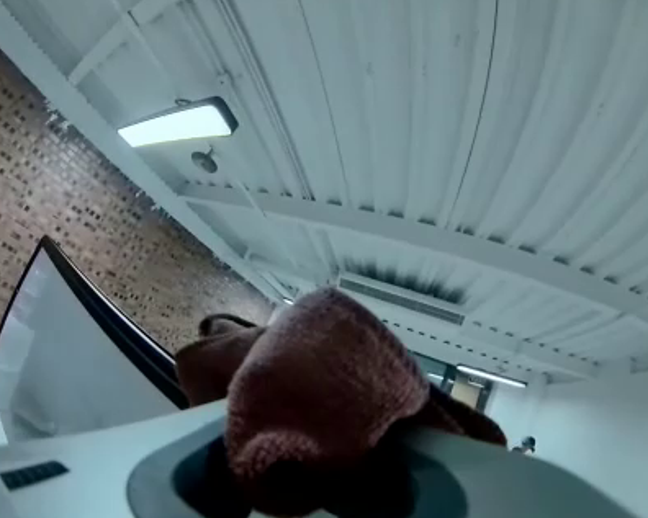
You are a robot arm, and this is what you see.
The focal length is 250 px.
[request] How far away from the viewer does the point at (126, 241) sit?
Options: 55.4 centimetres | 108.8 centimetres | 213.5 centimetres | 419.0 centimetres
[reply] 213.5 centimetres
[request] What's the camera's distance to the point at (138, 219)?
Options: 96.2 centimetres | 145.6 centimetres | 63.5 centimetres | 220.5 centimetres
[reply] 220.5 centimetres
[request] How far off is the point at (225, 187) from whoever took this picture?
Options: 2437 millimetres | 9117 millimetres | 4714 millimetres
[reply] 2437 millimetres
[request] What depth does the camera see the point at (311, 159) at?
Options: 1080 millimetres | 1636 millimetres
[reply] 1636 millimetres
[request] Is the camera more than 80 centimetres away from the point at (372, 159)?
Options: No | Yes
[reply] Yes
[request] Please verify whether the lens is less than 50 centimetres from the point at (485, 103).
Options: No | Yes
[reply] No
